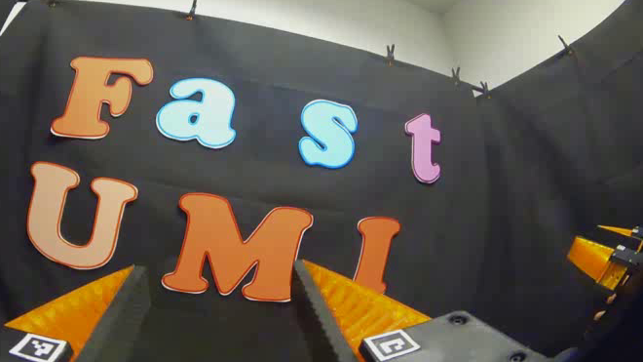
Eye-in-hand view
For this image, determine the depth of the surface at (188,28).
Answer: 92 centimetres
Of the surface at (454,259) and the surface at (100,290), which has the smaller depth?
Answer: the surface at (100,290)
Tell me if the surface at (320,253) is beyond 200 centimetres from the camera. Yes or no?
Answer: no
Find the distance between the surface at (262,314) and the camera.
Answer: 76 centimetres
